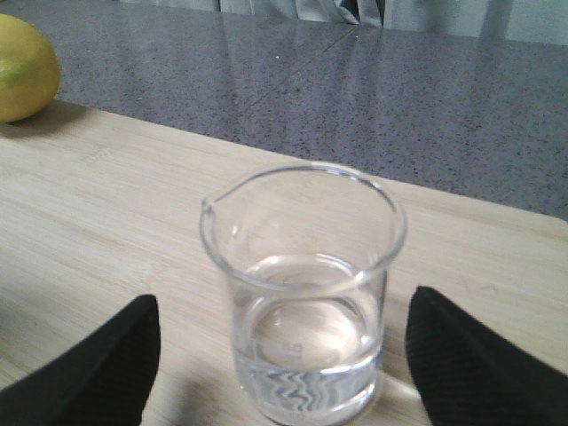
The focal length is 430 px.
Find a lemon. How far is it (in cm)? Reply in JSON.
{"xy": [28, 59], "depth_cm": 25.9}
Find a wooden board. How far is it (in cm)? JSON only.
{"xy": [103, 190], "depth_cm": 22.7}
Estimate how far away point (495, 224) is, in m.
0.19
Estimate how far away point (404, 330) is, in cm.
14.5
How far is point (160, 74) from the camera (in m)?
0.41
